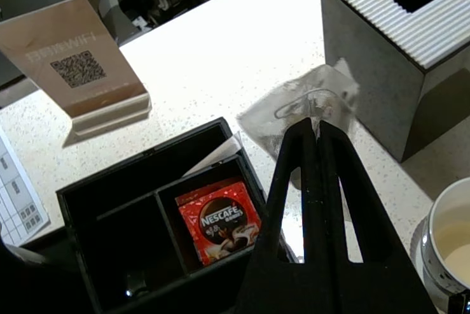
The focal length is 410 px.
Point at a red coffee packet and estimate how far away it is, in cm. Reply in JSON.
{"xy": [221, 216], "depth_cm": 38.0}
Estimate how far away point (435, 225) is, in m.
0.345
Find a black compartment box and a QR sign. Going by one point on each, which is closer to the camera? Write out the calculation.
Black compartment box: at (170, 298), depth ≈ 34.7 cm
QR sign: at (79, 70), depth ≈ 45.3 cm
Comparison: 34.7 < 45.3
Closer: black compartment box
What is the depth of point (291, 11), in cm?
55.2
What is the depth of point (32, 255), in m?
0.327
